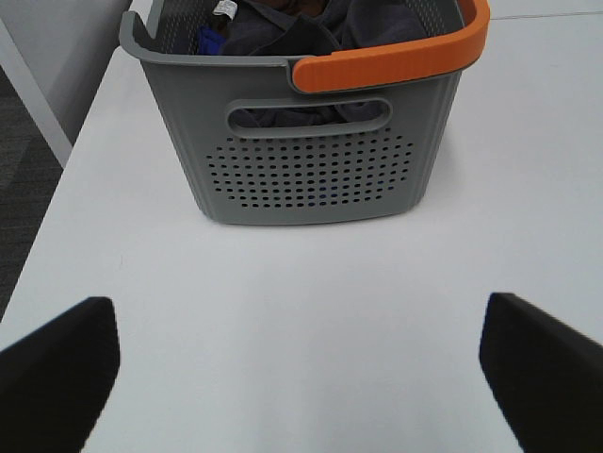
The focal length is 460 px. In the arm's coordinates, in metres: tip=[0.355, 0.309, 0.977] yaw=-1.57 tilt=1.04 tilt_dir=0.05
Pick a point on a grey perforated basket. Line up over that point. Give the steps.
Grey perforated basket: pixel (311, 180)
Spot straight below the gripper: below the picture
Offset right in the picture ≈ 0.000 m
Offset up in the picture ≈ 0.214 m
Picture right, in the arm's axes = (cos(yaw), sin(yaw)) = (cos(-1.57), sin(-1.57)) = (0.001, -1.000)
Picture up, in the arm's axes = (-sin(yaw), cos(yaw)) = (1.000, 0.001)
Move = offset right × picture right + offset up × picture up = 0.000 × (0.001, -1.000) + 0.214 × (1.000, 0.001) = (0.214, 0.000) m
Target = tip + move = (0.355, 0.309) + (0.214, 0.000) = (0.569, 0.309) m
Distance to move = √(0.214² + 0.000²) = 0.214 m
Lined up before moving (within 0.02 m)? 0.214 ≥ 0.02, so no
